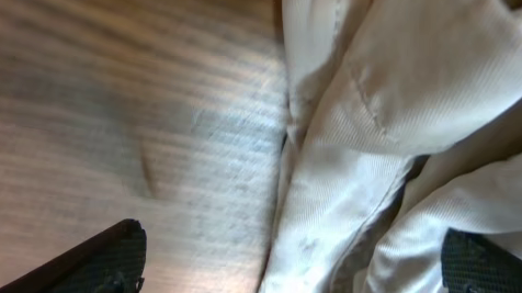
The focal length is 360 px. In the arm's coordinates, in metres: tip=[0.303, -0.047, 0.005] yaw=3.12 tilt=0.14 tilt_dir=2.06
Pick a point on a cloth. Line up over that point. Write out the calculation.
Cloth: pixel (461, 34)
Spot straight below the gripper: (292, 214)
Gap right in the image: about 0.032 m
Gap up in the image: about 0.057 m
Image right, in the arm's axes = (cos(yaw), sin(yaw)) = (cos(3.12), sin(3.12)) = (-1.000, 0.022)
Image up, in the arm's axes = (-sin(yaw), cos(yaw)) = (-0.022, -1.000)
Move = gap right * image right + gap up * image up = 0.032 * (-1.000, 0.022) + 0.057 * (-0.022, -1.000) = (-0.033, -0.056) m
Goal = tip + move = (0.303, -0.047) + (-0.033, -0.056) = (0.270, -0.103) m
Length of the move = sqrt((-0.033)^2 + (-0.056)^2) = 0.065 m
Lined up before the move (within 0.02 m)? 0.065 >= 0.02, so no
